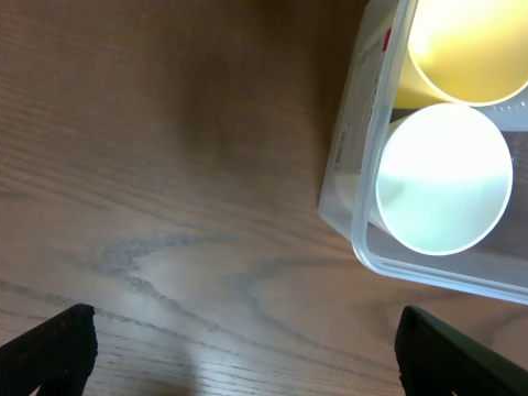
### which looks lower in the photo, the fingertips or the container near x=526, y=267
the fingertips

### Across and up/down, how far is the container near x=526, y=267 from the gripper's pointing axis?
9.3 inches right / 4.1 inches down

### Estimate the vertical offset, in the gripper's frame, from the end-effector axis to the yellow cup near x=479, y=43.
2.5 inches up

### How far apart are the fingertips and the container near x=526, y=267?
about 12.1 inches

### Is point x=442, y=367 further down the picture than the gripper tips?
yes

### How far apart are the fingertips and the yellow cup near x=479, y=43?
about 9.0 inches

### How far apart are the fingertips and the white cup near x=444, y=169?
about 6.0 inches

